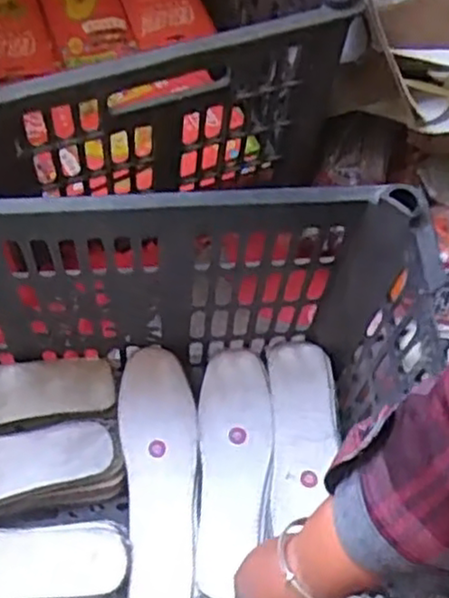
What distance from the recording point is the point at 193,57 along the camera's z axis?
572 millimetres

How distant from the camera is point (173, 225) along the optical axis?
51.0cm

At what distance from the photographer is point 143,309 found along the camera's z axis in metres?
0.61

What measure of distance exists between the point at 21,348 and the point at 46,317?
59mm

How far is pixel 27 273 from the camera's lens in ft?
1.80

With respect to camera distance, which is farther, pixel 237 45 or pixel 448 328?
pixel 448 328

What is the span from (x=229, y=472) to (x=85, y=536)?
0.454 feet

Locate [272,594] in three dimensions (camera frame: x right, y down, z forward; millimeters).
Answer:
(31, 191, 445)

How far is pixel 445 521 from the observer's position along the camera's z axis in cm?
34.4

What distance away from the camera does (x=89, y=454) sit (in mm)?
622

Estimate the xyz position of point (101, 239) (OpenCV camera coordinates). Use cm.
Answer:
(-8.9, -4.3, 51.7)

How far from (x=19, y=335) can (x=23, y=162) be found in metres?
0.15

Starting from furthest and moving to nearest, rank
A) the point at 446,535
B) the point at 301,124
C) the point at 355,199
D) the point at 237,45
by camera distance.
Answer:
the point at 301,124, the point at 237,45, the point at 355,199, the point at 446,535

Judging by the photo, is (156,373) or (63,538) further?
(156,373)

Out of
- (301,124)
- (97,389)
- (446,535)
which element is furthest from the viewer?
(301,124)

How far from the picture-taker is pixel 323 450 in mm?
636

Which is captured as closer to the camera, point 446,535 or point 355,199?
point 446,535

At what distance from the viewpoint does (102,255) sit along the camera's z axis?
53.7 cm

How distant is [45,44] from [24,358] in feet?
1.29

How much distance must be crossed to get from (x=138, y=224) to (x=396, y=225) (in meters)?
0.18

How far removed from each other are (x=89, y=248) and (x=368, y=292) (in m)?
0.23

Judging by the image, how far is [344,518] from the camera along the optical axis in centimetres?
39.0

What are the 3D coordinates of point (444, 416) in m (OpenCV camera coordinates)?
(0.103, 0.056, 0.333)
